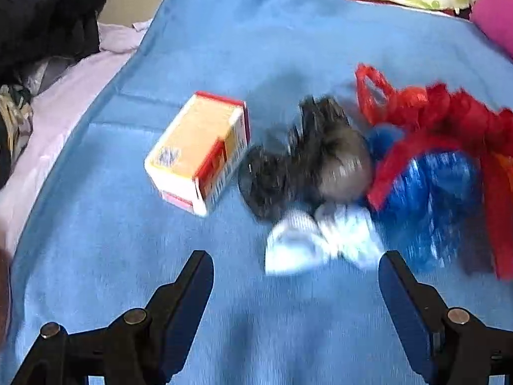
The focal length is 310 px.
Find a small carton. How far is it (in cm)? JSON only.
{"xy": [195, 155], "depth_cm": 20.0}
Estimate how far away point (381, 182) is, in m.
0.188
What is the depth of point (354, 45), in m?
0.416
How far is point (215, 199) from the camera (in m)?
0.229
